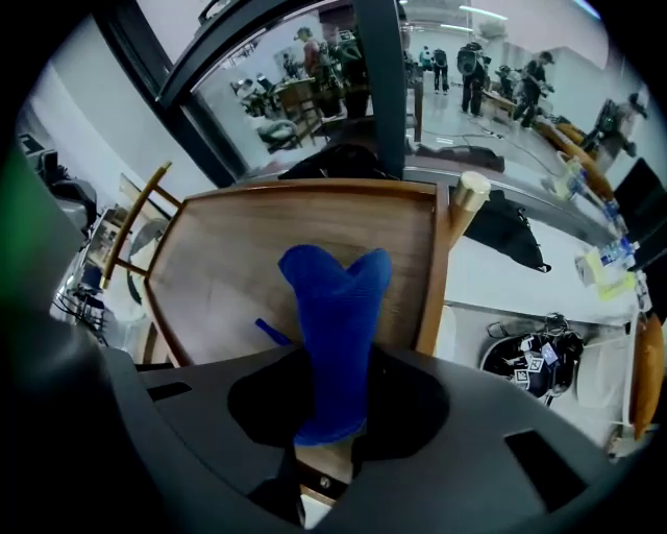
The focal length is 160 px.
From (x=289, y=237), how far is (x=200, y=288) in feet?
0.553

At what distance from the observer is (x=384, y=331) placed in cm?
10.9

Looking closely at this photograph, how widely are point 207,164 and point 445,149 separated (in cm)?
117.8

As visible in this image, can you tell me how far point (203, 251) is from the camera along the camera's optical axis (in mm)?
223

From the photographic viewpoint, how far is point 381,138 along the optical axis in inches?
13.29

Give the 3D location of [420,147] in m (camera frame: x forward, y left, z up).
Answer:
(0.601, -0.384, 0.573)

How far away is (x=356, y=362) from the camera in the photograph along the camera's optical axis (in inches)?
2.78

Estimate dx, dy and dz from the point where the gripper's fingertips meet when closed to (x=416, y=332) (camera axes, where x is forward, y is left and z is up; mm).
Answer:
(-5, -61, 6)

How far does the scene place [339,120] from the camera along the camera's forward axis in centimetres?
54.6

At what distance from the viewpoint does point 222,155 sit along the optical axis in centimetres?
65.9

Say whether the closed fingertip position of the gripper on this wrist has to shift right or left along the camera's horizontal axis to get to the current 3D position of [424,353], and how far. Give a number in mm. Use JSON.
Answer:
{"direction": "right", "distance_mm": 60}

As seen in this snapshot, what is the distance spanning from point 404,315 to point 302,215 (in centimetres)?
15.2

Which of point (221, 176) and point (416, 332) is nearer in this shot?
point (416, 332)

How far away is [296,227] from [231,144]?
40.83 inches

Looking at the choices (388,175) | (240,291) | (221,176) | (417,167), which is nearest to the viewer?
(240,291)

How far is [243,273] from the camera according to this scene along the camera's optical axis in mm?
174

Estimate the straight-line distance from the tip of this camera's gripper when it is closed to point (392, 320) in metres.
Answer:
0.048

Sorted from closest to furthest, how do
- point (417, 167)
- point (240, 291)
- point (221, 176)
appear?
point (240, 291) → point (417, 167) → point (221, 176)

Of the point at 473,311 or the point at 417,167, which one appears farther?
the point at 473,311

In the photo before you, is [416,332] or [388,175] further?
[388,175]

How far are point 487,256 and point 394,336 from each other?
48.6 centimetres

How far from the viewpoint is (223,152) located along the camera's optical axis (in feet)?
2.157

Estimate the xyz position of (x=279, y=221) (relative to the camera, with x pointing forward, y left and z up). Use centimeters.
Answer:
(18.8, 7.7, 5.7)

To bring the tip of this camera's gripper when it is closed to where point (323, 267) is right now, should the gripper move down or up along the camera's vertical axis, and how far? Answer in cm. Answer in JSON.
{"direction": "up", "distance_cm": 5.2}

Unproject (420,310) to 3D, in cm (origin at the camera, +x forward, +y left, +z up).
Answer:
(10.7, -5.9, -3.3)

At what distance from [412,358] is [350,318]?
0.035m

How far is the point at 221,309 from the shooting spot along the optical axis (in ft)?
0.538
